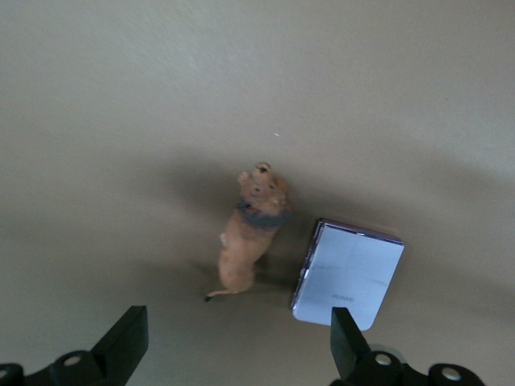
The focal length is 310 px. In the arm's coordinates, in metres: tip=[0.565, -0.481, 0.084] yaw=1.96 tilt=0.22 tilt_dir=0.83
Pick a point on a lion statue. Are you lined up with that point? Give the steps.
Lion statue: at (251, 237)
Going straight down, the gripper lands at: (238, 271)
Error right in the picture ~ 0.009 m
Error up in the picture ~ 0.027 m
Picture right, in the arm's axes = (cos(yaw), sin(yaw)) = (cos(1.96), sin(1.96)) = (-0.379, 0.925)
Picture up, in the arm's axes = (-sin(yaw), cos(yaw)) = (-0.925, -0.379)
Move = error right * picture right + error up * picture up = 0.009 * (-0.379, 0.925) + 0.027 * (-0.925, -0.379) = (-0.028, -0.002) m
Goal = tip + move = (0.565, -0.481) + (-0.028, -0.002) = (0.537, -0.483) m
Distance to move = sqrt((-0.028)**2 + (-0.002)**2) = 0.028 m
Lined up (within 0.02 m)? 0.028 >= 0.02, so no
